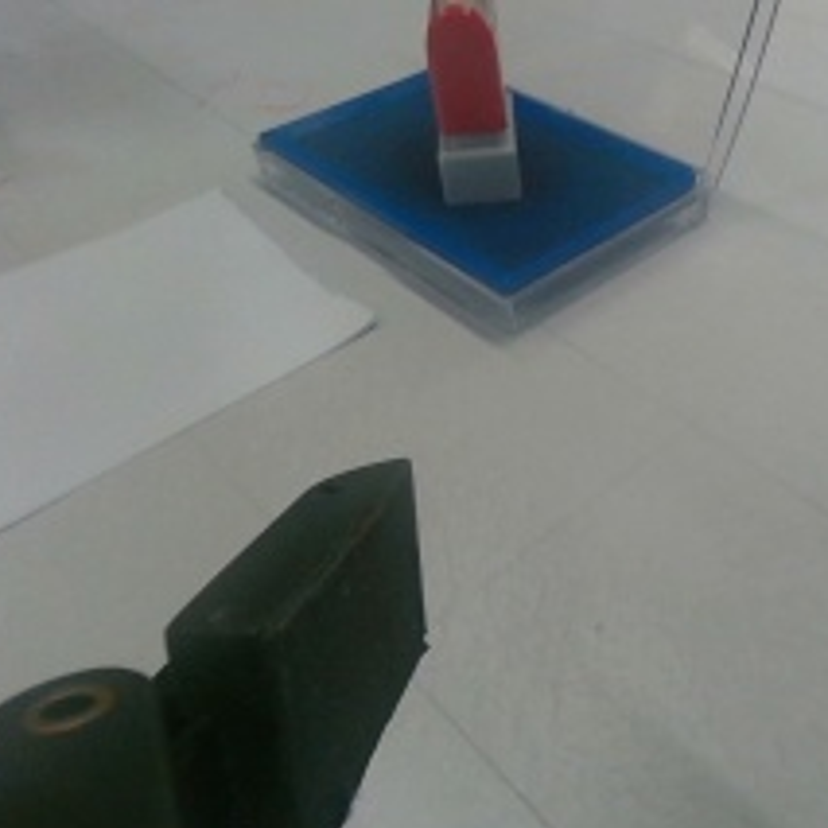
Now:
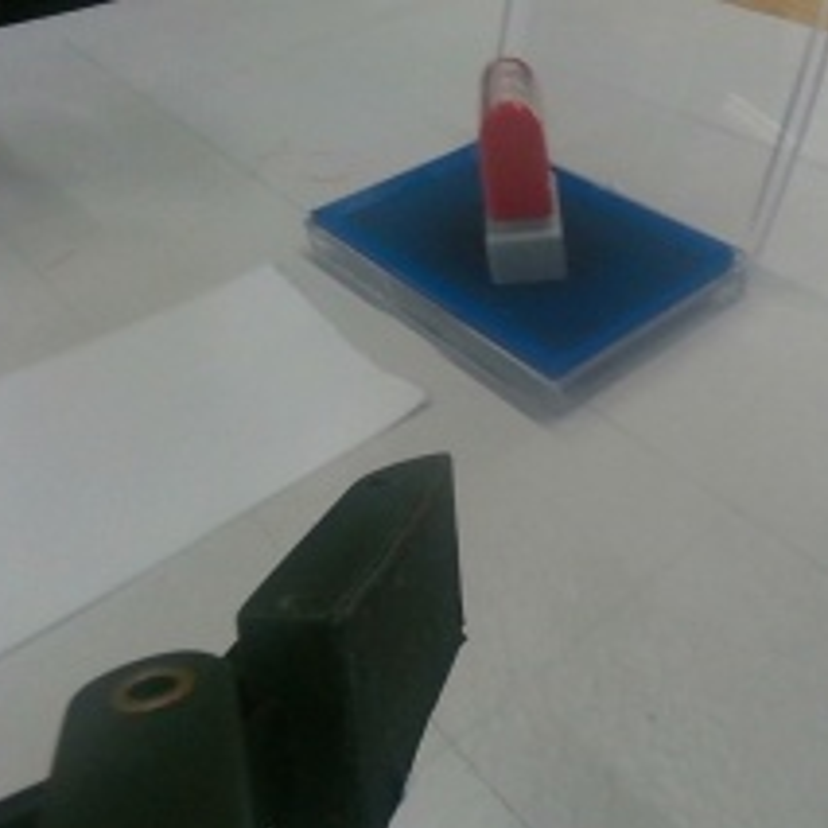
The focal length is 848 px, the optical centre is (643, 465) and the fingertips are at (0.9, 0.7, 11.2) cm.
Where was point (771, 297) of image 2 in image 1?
[734, 221]
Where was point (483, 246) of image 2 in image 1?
[436, 166]
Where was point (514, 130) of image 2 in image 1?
[463, 36]
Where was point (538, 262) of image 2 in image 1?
[492, 181]
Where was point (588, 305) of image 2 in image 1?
[544, 225]
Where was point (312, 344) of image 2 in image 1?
[259, 267]
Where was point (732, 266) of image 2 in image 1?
[693, 188]
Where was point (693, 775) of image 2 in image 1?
[640, 683]
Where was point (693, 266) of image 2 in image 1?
[653, 187]
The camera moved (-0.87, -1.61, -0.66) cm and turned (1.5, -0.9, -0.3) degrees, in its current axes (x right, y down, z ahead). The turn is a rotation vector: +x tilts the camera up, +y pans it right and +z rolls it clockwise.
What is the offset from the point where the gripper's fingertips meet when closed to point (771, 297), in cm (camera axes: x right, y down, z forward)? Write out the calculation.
Match in image 1: (734, 221)
Lens distortion: small
Corrected for the turn = (734, 221) rotated by (-1.5, 0.9, 0.3) degrees = (748, 245)
Shift in y = 245 - 297 = -52 px
Pixels from centre = 245 - 465 = -220 px
Depth = (focal length * move down - pixels from centre * move ahead) / shift = (848 * (-1.61) - (-220) * (-0.66)) / (-52) = (-1365.28 - 145.2) / (-52) = -1510.48 / (-52) = 29.0 cm
Right of the camera = (x - centre x) * depth / focal length = (771 - 643) * 29.0 / 848 = 4.4 cm
Down from the camera = (y - centre y) * depth / focal length = (297 - 465) * 29.0 / 848 = -5.7 cm
From the fingertips = (right, down, depth) - fingertips = (4.4, -5.7, 29.0) - (0.9, 0.7, 11.2) = (3.5, -6.4, 17.8) cm
Would the fingertips close on that exact spot? no
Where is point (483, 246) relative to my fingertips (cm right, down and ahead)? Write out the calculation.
Match in image 1: (436, 166)
Lens distortion: small
Corrected for the turn = (436, 166) rotated by (-1.5, 0.9, 0.3) degrees = (453, 191)
Shift in y = 191 - 246 = -55 px
Pixels from centre = 191 - 465 = -274 px
Depth = (focal length * move down - pixels from centre * move ahead) / shift = (848 * (-1.61) - (-274) * (-0.66)) / (-55) = (-1365.28 - 180.84) / (-55) = -1546.12 / (-55) = 28.1 cm
Right of the camera = (x - centre x) * depth / focal length = (483 - 643) * 28.1 / 848 = -5.3 cm
Down from the camera = (y - centre y) * depth / focal length = (246 - 465) * 28.1 / 848 = -7.3 cm
From the fingertips = (right, down, depth) - fingertips = (-5.3, -7.3, 28.1) - (0.9, 0.7, 11.2) = (-6.2, -8.0, 16.9) cm
Would the fingertips close on that exact spot? no
